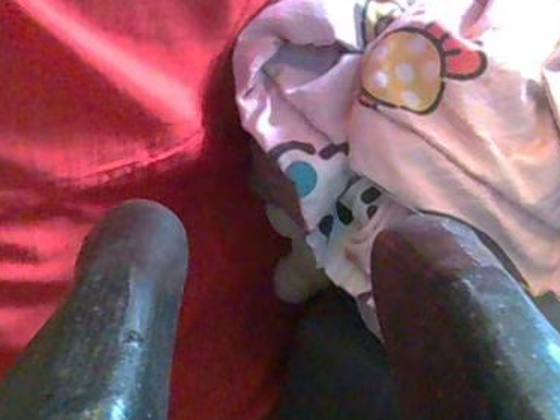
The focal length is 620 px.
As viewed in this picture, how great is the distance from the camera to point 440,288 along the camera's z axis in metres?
0.079

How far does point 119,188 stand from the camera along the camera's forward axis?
410mm

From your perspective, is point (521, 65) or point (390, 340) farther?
point (521, 65)

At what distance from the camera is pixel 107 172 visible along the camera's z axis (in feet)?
1.265

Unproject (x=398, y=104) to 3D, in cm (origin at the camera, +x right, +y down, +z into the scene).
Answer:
(8.0, -7.2, 42.2)

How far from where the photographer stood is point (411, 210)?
1.385 ft

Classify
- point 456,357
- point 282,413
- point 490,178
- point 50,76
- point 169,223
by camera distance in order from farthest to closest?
point 282,413
point 490,178
point 50,76
point 169,223
point 456,357

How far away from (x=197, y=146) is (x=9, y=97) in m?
0.187

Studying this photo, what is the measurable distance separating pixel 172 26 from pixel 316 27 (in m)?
0.146

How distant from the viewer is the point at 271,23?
1.534ft

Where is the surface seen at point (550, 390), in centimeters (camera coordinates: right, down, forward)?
(2.6, 1.8, 6.0)

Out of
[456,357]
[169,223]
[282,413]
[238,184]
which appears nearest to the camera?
[456,357]

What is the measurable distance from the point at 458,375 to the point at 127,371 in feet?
0.124

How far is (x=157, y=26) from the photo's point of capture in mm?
342

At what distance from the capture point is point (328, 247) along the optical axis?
50.7cm

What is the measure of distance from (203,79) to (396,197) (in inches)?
6.43

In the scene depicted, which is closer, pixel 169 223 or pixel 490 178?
pixel 169 223

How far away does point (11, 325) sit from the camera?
1.346 feet

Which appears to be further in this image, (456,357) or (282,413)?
(282,413)

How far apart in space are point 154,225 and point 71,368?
35 mm

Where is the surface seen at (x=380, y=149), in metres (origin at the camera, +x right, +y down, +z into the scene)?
(0.068, -0.041, 0.425)

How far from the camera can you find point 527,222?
15.88 inches
